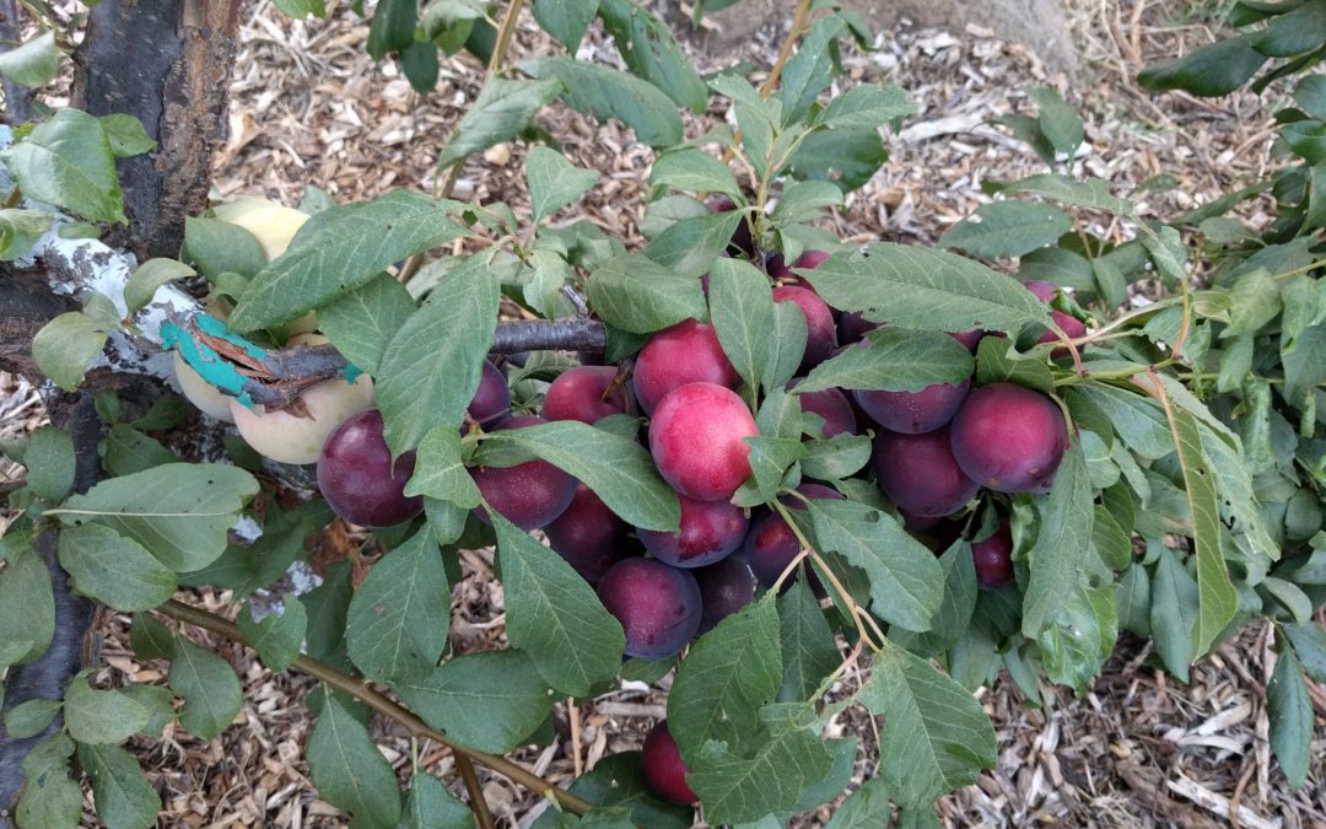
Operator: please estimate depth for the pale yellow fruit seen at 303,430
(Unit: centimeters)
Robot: 54.3 centimetres.
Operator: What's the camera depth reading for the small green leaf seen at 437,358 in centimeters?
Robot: 47.5 centimetres.
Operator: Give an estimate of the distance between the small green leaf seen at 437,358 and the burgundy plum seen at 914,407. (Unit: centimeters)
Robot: 18.4 centimetres.
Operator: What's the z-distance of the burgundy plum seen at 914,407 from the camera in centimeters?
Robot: 50.2 centimetres.
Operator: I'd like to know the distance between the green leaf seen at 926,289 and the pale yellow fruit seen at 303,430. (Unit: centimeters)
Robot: 26.3 centimetres.
